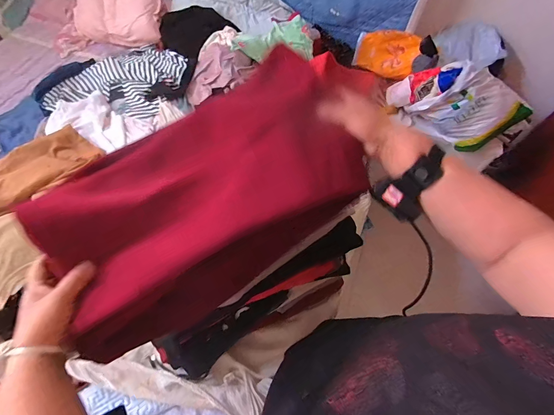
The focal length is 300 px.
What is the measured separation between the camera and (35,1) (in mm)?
1679

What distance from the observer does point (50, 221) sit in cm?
35.8

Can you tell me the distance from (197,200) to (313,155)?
0.625ft

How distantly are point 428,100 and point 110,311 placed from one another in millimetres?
1244

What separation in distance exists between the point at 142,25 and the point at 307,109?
1.392 meters

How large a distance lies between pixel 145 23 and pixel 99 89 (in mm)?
441

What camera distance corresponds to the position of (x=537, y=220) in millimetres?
352

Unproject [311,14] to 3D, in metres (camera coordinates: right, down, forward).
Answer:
(0.161, -0.901, 1.387)

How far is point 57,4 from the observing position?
1705 mm

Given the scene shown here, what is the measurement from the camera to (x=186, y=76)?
119.2 centimetres

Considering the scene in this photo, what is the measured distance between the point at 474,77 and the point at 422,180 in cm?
99.8

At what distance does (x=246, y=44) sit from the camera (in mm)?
1130

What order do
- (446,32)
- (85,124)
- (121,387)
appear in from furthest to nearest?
(446,32) → (85,124) → (121,387)

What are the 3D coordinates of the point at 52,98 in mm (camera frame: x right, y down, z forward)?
(-908, -442, 1198)

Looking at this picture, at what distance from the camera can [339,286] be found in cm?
90.5

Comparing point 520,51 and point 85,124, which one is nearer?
point 85,124

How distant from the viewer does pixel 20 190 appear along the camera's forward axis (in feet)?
3.045

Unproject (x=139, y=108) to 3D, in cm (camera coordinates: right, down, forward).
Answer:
(-51.6, -37.2, 110.9)

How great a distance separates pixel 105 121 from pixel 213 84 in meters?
0.425

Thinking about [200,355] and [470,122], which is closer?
[200,355]

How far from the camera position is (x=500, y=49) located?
1303 mm

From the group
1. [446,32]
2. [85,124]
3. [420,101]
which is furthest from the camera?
[446,32]

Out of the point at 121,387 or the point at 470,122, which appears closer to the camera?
the point at 121,387
